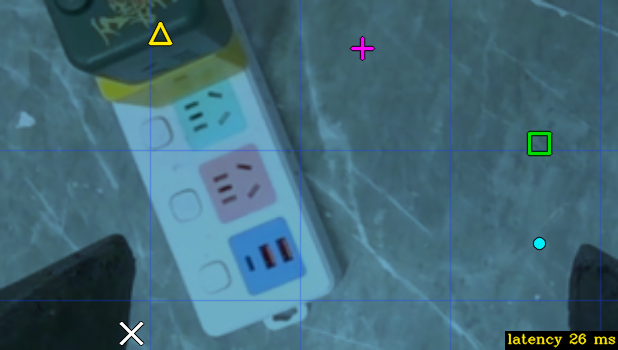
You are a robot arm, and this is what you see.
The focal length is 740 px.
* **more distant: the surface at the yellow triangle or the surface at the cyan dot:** the surface at the cyan dot
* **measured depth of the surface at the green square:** 396 mm
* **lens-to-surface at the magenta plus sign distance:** 412 mm
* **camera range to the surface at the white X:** 448 mm
